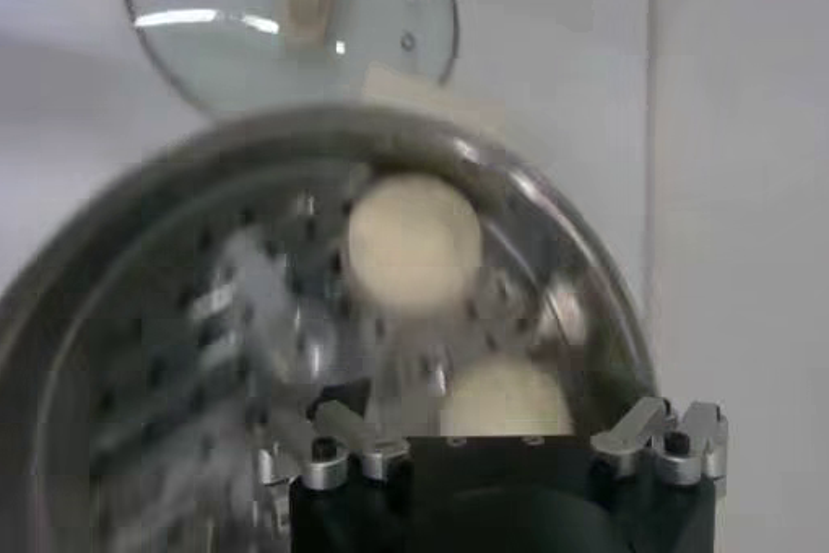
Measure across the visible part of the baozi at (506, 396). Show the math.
Actual size ≈ 6.4 cm
Opposite edges: (449, 396), (564, 396)
Size in pixels = 564 - 449 = 115 px
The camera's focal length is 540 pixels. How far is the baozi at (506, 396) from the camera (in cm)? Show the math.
Depth = focal length · actual size / size in pixels = 540 · 6.4 / 115 = 30.1 cm
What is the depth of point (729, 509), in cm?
43.8
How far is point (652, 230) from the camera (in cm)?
56.8
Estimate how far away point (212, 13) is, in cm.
44.6
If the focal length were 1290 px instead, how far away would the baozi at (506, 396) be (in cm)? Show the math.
Depth = focal length · actual size / size in pixels = 1290 · 6.4 / 115 = 71.8 cm
